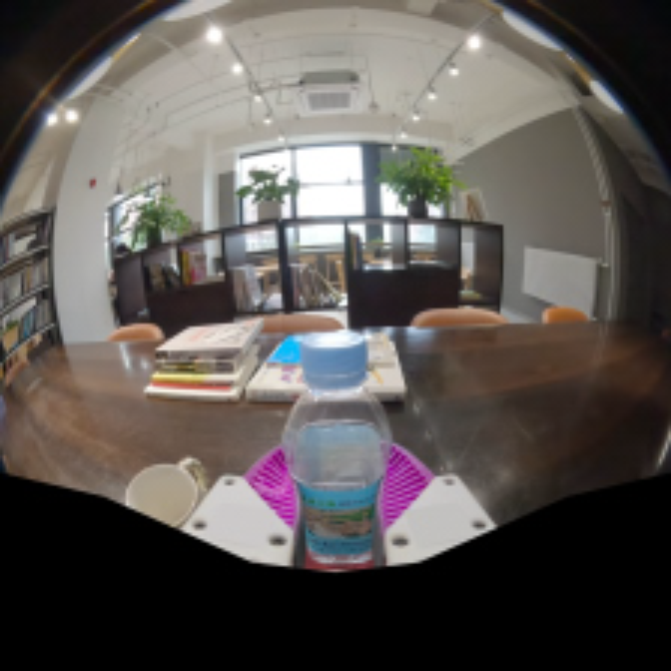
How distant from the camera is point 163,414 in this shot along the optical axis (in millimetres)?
399

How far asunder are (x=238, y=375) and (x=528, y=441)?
0.52 meters

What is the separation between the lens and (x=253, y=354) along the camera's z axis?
57.5 cm

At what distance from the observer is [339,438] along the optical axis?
10.7 cm

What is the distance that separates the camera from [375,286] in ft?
5.17

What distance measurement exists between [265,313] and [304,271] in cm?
36.5

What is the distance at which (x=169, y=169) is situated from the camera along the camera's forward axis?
4.35 m

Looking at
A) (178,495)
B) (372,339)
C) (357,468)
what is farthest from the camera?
(372,339)

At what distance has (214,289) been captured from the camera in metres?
1.57

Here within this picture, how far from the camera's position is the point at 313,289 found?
1678 millimetres

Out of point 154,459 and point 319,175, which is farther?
point 319,175

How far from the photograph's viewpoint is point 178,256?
1.51 m

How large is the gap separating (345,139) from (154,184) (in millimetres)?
4818

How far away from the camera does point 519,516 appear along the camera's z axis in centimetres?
17.2

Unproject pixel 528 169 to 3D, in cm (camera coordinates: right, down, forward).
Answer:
(290.0, -249.3, 243.5)

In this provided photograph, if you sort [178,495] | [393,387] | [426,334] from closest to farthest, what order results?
1. [178,495]
2. [393,387]
3. [426,334]

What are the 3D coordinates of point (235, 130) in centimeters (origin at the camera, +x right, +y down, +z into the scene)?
(-234.9, -474.7, 428.6)

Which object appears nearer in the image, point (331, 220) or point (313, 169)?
point (331, 220)

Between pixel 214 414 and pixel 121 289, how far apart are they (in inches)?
82.59

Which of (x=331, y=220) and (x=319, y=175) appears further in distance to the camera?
(x=319, y=175)

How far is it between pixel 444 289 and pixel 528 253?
2.68m

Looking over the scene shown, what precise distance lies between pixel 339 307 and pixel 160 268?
137.2 cm

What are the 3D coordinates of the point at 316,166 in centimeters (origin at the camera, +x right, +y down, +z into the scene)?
(-46.6, -387.2, 511.4)
